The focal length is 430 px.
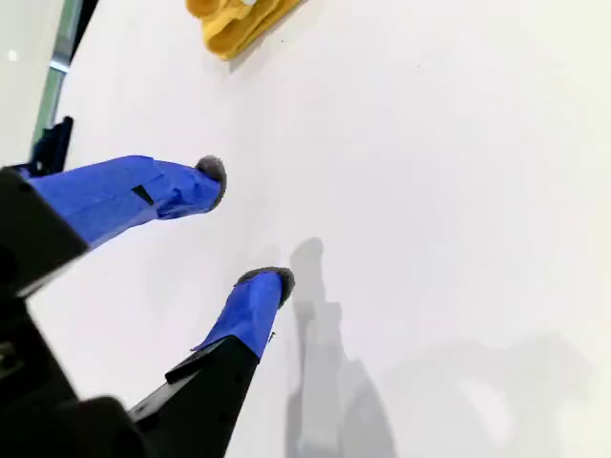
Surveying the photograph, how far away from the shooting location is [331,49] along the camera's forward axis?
0.509 feet

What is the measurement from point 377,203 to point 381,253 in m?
0.01

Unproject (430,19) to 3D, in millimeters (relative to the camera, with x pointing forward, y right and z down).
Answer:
(129, 36, -62)

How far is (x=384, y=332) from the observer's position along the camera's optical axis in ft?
0.40

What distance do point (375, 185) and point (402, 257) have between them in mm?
25

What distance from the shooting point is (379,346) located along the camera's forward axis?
0.404 feet

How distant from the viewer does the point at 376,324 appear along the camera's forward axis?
0.406ft

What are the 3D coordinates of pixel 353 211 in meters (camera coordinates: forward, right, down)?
(0.136, 0.014, -0.005)

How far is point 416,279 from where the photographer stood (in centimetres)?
11.7

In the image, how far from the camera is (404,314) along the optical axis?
0.388 ft

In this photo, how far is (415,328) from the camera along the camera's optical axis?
116 millimetres

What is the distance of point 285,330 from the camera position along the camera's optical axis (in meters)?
0.15

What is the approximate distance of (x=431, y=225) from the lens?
0.384 feet

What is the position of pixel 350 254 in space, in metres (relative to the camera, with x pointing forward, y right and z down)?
(0.133, 0.013, 0.008)
